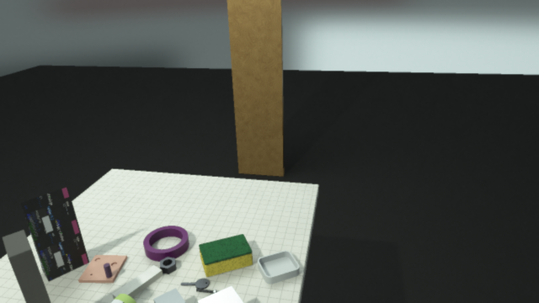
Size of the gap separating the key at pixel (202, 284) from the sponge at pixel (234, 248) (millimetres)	6
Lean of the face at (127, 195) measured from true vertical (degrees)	90
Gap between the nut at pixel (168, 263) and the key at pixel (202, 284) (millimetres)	43
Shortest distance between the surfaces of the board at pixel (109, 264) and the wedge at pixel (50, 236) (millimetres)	7
